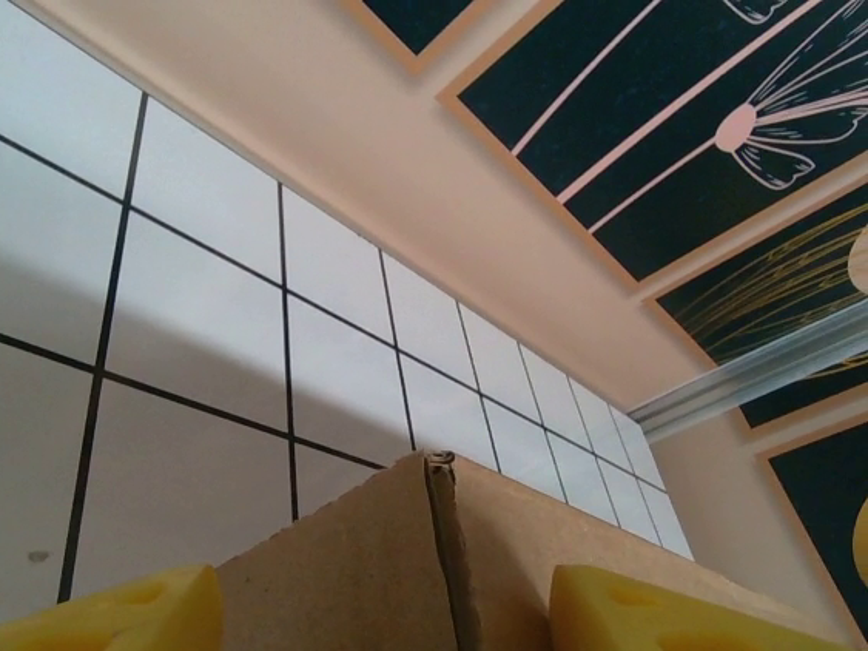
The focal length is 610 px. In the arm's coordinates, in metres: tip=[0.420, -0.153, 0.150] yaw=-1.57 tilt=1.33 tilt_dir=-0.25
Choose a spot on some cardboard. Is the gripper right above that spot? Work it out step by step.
Cardboard: pixel (386, 617)
Spot straight below the gripper: (380, 596)
Gap right in the image: about 0.002 m
Gap up in the image: about -0.003 m
Image right, in the arm's axes = (cos(yaw), sin(yaw)) = (cos(-1.57), sin(-1.57)) = (0.001, -1.000)
Image up, in the arm's axes = (-sin(yaw), cos(yaw)) = (1.000, 0.001)
Move = gap right * image right + gap up * image up = 0.002 * (0.001, -1.000) + (-0.003) * (1.000, 0.001) = (-0.003, -0.002) m
Target = tip + move = (0.420, -0.153) + (-0.003, -0.002) = (0.417, -0.155) m
Distance to move = sqrt((-0.003)^2 + (-0.002)^2) = 0.004 m
Lined up (within 0.02 m)? 0.004 < 0.02, so yes
